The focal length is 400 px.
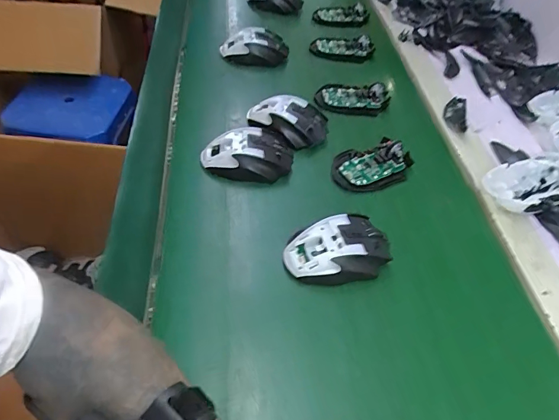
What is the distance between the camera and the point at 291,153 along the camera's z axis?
0.54m

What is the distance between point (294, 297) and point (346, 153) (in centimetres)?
23.0

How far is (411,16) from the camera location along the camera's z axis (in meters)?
0.87

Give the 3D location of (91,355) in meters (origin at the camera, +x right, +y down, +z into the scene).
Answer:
(-0.130, 0.100, 0.272)

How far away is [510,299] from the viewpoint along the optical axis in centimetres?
44.2

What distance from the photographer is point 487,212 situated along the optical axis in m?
0.52

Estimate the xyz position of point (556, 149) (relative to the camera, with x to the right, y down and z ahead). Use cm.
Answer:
(40.1, -8.7, 61.3)

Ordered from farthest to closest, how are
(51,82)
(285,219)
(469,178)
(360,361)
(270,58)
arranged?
(51,82) > (270,58) > (469,178) > (285,219) > (360,361)

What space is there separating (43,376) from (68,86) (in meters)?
0.90

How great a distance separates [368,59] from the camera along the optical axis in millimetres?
746

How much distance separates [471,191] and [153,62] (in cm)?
48.8

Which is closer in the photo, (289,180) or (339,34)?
(289,180)

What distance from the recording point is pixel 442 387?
0.38 metres

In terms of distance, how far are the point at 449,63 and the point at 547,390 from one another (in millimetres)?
577

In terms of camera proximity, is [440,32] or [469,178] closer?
[469,178]

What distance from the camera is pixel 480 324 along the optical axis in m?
0.41

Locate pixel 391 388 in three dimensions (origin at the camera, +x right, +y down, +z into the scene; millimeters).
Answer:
(103, 166, 384)

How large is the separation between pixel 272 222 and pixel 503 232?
28.1cm

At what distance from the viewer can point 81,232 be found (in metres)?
0.89

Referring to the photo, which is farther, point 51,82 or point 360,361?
point 51,82

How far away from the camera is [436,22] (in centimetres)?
85.4

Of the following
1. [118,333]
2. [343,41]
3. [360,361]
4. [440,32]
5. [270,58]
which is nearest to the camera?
[118,333]

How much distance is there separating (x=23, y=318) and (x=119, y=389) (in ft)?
0.26
